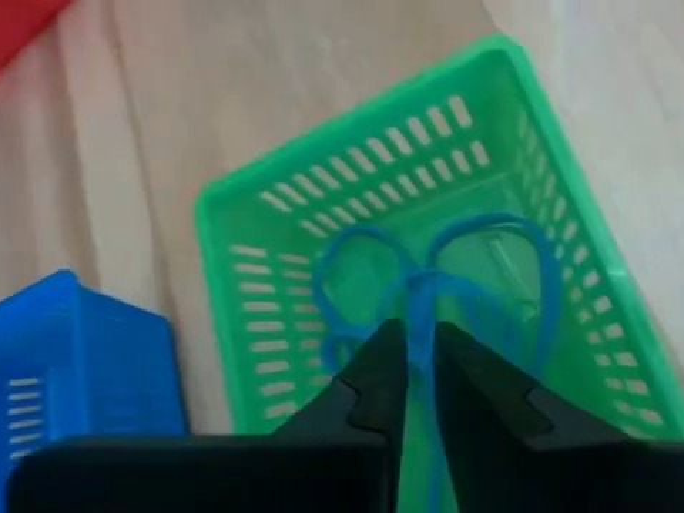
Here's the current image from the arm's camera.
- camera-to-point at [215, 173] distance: 24 cm
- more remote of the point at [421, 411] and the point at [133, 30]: the point at [133, 30]
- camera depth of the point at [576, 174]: 10 cm
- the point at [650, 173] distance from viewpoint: 15 cm
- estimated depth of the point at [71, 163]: 29 cm
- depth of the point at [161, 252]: 24 cm
